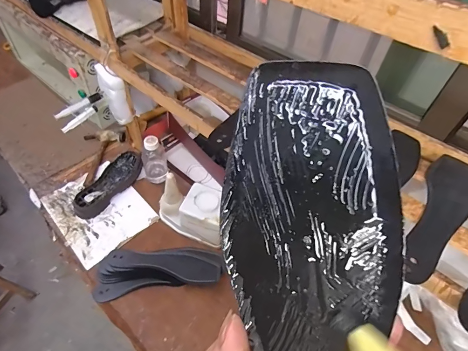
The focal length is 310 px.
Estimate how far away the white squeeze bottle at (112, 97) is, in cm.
87.1
